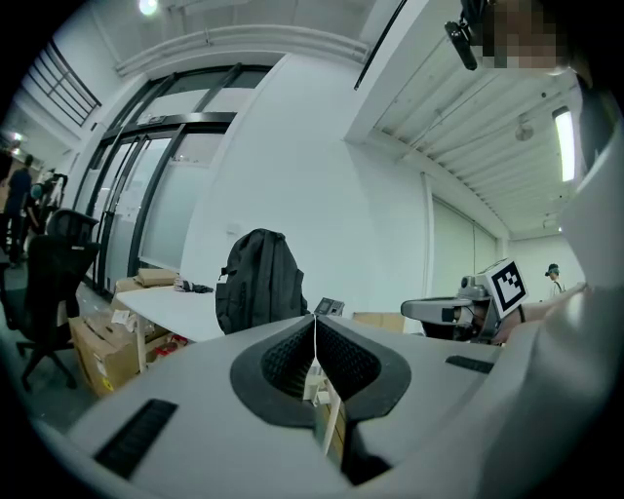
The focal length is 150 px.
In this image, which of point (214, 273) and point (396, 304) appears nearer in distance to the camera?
point (214, 273)

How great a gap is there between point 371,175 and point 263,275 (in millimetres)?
1492

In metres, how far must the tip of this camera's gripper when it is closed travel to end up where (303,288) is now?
1.085

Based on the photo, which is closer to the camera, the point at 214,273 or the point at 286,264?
the point at 286,264

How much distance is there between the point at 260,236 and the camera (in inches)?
21.02

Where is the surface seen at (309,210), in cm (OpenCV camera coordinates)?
(-3.0, -33.2, 123.2)

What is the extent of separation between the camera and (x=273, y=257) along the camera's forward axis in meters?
0.539

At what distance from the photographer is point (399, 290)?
53.28 inches

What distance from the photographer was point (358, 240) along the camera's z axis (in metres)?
1.301

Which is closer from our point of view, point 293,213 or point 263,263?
point 263,263

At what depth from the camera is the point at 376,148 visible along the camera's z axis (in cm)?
144.9

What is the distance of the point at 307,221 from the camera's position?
1.220m

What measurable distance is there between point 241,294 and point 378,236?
129.1 centimetres

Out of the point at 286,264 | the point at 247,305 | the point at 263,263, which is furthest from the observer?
the point at 286,264

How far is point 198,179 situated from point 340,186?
1615 mm

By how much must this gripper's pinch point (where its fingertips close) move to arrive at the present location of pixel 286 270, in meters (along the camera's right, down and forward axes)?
(-0.114, 0.033, 0.460)

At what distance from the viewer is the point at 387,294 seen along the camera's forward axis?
131.8 centimetres

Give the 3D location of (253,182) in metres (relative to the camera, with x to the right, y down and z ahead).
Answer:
(-0.508, -0.570, 1.155)

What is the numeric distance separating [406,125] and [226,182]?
1.990 metres

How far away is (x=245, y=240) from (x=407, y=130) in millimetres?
2051

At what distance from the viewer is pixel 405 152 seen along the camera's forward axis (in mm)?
1417

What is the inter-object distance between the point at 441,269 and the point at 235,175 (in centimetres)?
273.9

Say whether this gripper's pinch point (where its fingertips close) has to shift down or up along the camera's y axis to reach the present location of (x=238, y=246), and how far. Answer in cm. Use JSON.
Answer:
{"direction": "up", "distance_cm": 6.4}

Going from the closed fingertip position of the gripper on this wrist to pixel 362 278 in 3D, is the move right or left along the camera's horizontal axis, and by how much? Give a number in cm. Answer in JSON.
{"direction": "right", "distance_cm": 43.5}

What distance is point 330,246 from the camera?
1.240 m

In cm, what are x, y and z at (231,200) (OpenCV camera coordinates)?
(-67.9, -40.5, 110.4)

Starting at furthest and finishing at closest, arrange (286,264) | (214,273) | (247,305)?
(214,273) → (286,264) → (247,305)
